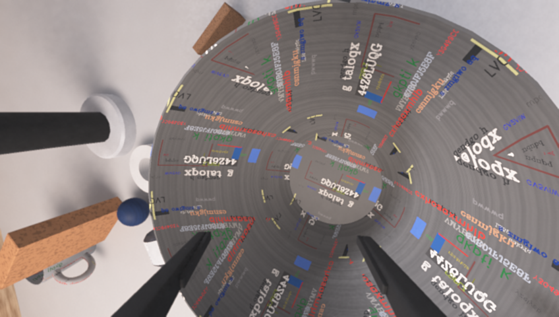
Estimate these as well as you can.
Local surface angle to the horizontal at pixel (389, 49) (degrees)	59
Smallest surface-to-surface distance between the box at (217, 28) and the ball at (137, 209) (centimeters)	21.7
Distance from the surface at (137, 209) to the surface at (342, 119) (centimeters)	29.1
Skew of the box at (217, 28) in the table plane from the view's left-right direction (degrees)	42
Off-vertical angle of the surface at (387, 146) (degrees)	37
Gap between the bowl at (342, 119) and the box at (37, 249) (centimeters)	19.6
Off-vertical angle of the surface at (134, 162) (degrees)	90
